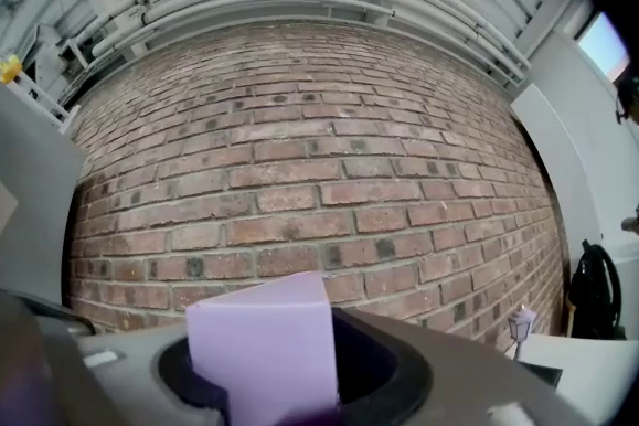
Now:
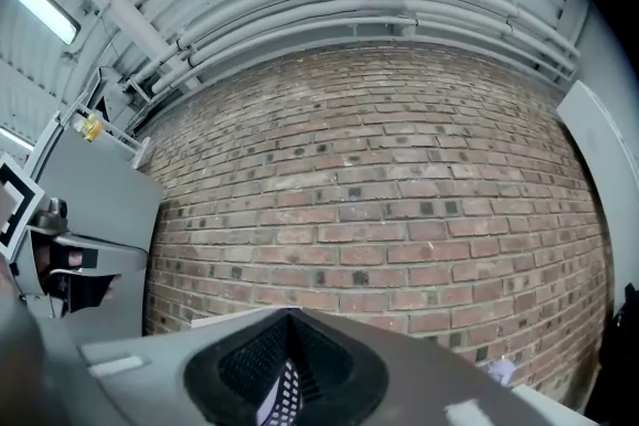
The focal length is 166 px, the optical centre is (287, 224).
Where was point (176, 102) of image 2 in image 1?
[117, 70]
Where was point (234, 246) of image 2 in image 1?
[187, 225]
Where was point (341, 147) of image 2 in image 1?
[332, 99]
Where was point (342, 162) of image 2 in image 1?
[337, 113]
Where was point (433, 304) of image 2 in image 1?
[456, 268]
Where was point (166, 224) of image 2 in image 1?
[86, 209]
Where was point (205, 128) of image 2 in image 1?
[149, 85]
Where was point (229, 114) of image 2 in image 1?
[181, 68]
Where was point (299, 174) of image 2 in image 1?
[283, 123]
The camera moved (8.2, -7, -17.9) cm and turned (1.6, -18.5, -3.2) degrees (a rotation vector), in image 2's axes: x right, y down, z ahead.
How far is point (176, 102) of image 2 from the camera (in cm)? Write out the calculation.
Match in image 1: (117, 70)
Lens distortion: too large to triangulate
Depth by eye ≈ 126.3 cm
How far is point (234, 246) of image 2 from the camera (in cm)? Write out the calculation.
Match in image 1: (187, 225)
Lens distortion: too large to triangulate
Depth by eye ≈ 53.7 cm
